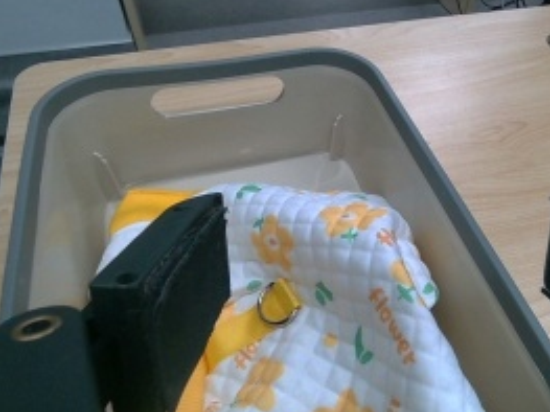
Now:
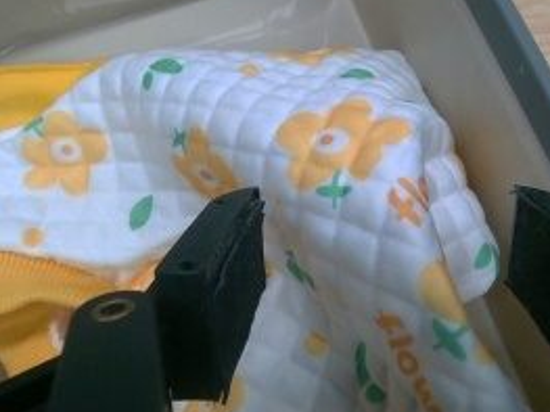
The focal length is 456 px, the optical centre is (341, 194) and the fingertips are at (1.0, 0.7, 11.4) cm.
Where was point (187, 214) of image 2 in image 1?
[248, 277]
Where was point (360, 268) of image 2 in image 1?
[362, 269]
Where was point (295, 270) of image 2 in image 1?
[321, 294]
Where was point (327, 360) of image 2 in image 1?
[337, 350]
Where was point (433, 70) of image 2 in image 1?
[402, 205]
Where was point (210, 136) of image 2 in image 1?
[279, 219]
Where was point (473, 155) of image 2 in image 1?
[425, 250]
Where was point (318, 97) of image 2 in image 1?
[340, 201]
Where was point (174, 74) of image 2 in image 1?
[256, 192]
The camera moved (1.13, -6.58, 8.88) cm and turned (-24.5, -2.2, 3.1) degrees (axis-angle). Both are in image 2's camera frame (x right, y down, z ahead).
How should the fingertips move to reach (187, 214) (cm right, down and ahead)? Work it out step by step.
Match in image 1: (248, 277)
Lens distortion: small
With the camera's turn undone = (248, 277) rotated by (24.5, 2.2, -3.1) degrees = (265, 83)
Parallax in y = 83 - 214 = -131 px
Pixels from centre = 83 - 194 = -111 px
Depth = (focal length * move down - pixels from centre * move ahead) / parallax = (456 * (-6.58) - (-111) * 8.88) / (-131) = (-3000.48 - (-985.68)) / (-131) = -2014.8 / (-131) = 15.4 cm
Right of the camera = (x - centre x) * depth / focal length = (187 - 341) * 15.4 / 456 = -5.2 cm
Down from the camera = (y - centre y) * depth / focal length = (214 - 194) * 15.4 / 456 = 0.7 cm
Offset = (right, down, depth) - fingertips = (-5.2, 0.7, 15.4) - (1.0, 0.7, 11.4) = (-6.2, 0.0, 4.0) cm
Between the fingers? no
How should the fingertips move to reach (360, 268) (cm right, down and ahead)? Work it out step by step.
Match in image 1: (362, 269)
Lens distortion: small
With the camera's turn undone = (362, 269) rotated by (24.5, 2.2, -3.1) degrees = (379, 69)
Parallax in y = 69 - 268 = -199 px
Pixels from centre = 69 - 194 = -125 px
Depth = (focal length * move down - pixels from centre * move ahead) / parallax = (456 * (-6.58) - (-125) * 8.88) / (-199) = (-3000.48 - (-1110)) / (-199) = -1890.48 / (-199) = 9.5 cm
Right of the camera = (x - centre x) * depth / focal length = (360 - 341) * 9.5 / 456 = 0.4 cm
Down from the camera = (y - centre y) * depth / focal length = (268 - 194) * 9.5 / 456 = 1.5 cm
Offset = (right, down, depth) - fingertips = (0.4, 1.5, 9.5) - (1.0, 0.7, 11.4) = (-0.6, 0.8, -1.9) cm
Between the fingers? yes
